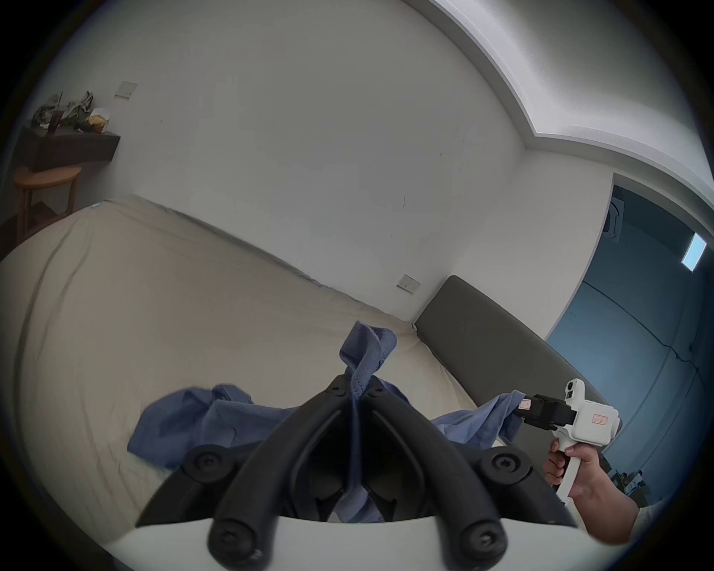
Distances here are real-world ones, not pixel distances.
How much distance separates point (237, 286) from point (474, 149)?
1.554 metres

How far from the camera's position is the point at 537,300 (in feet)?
2.986

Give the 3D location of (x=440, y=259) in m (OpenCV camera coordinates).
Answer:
(0.574, -0.186, 1.382)

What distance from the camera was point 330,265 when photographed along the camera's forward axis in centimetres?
116.4

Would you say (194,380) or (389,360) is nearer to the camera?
(194,380)

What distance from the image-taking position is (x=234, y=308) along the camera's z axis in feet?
1.833

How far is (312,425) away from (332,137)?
1.096m

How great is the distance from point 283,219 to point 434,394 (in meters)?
1.074

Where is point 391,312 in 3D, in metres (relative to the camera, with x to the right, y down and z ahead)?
(0.245, 0.183, 1.468)

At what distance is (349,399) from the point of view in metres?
0.084

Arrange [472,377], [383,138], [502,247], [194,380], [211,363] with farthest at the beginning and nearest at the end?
[502,247] → [472,377] → [383,138] → [211,363] → [194,380]

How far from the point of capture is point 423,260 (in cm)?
134.3

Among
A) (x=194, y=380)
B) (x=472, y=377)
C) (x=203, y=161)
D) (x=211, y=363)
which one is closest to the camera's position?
(x=194, y=380)

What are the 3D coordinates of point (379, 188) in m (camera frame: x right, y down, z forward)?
(0.119, -0.517, 1.038)

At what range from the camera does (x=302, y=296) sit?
2.946ft

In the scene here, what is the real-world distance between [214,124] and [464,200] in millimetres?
1501

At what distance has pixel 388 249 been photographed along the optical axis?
1.229 meters

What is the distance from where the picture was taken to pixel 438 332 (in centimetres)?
133.1

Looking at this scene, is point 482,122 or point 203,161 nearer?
point 203,161

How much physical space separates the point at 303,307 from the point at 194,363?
1.693 feet

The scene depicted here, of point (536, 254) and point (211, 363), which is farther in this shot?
point (536, 254)

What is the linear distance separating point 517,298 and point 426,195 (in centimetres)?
82.2

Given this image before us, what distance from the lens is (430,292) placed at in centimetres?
149.2
